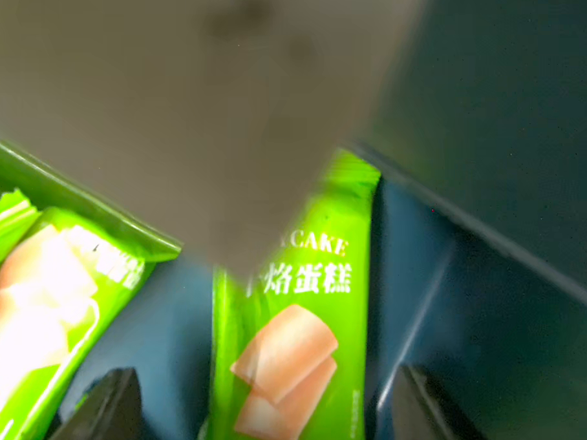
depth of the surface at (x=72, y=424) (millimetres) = 83
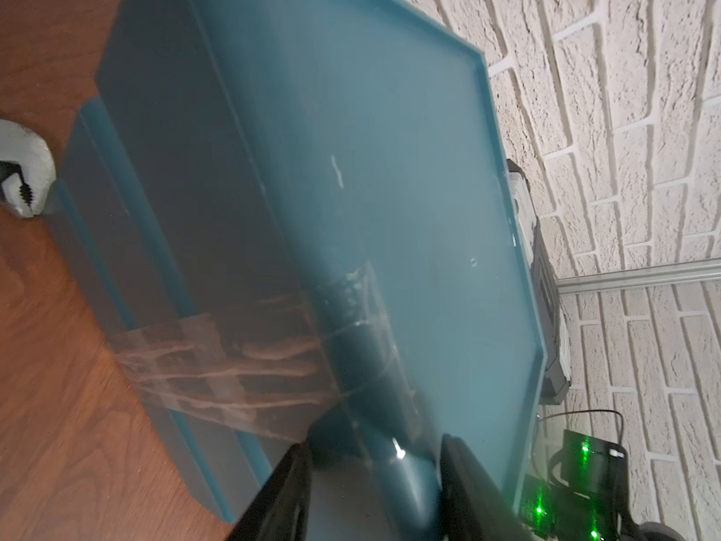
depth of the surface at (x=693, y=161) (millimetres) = 464
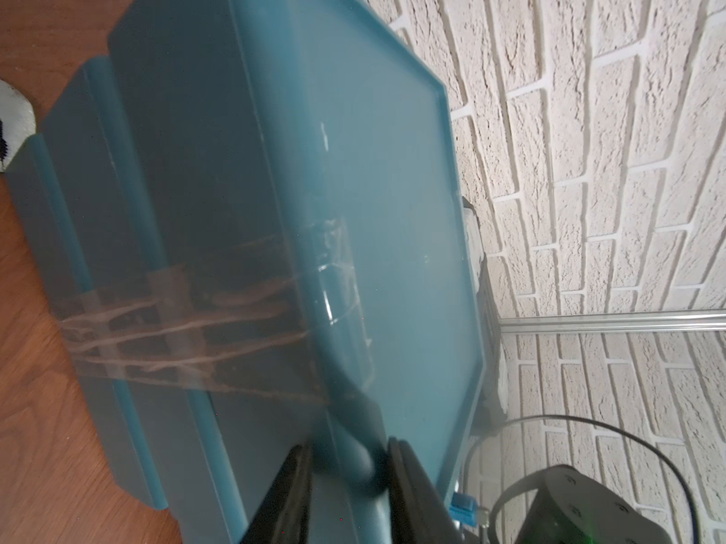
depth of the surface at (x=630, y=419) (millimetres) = 690
